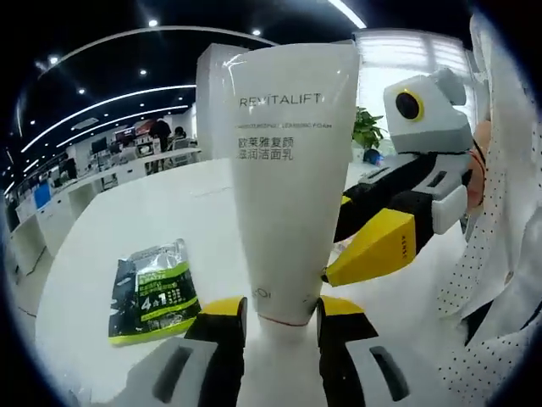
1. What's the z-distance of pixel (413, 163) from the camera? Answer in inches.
Seen from the camera, pixel (413, 163) lies at a depth of 4.3 inches.
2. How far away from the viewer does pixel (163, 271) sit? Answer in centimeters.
From the lens, pixel (163, 271) is about 18.0 centimeters away.
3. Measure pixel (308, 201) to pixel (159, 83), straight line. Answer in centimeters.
Measured in 3D, the distance from pixel (308, 201) to pixel (159, 83) is 494.2 centimeters.
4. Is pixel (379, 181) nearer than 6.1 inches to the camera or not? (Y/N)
Y
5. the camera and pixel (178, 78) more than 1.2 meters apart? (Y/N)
Y
